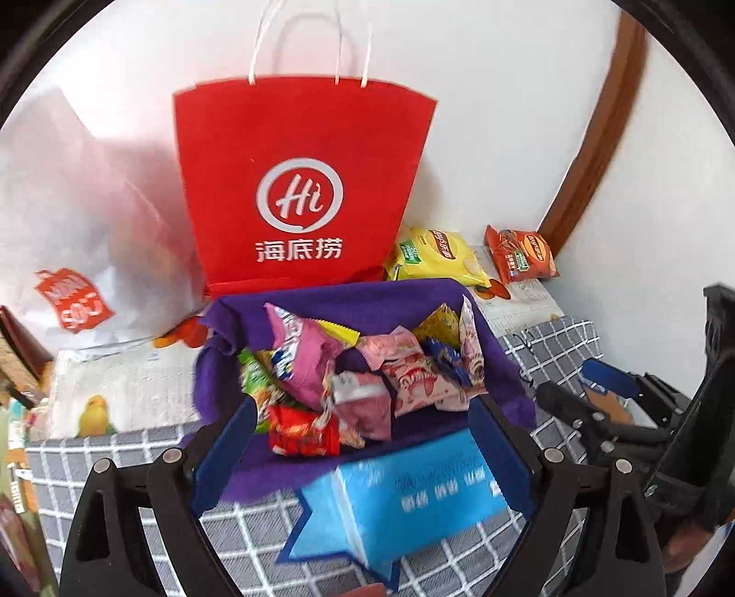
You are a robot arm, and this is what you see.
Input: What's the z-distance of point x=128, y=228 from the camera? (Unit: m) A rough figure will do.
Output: about 0.19 metres
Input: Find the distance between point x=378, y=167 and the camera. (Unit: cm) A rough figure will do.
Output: about 24 centimetres
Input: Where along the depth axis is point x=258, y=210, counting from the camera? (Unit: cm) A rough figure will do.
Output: about 25 centimetres
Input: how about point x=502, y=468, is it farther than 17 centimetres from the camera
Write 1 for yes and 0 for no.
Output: 0
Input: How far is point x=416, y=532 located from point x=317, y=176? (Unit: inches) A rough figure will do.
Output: about 12 inches
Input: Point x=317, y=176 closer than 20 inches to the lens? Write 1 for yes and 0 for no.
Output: 1
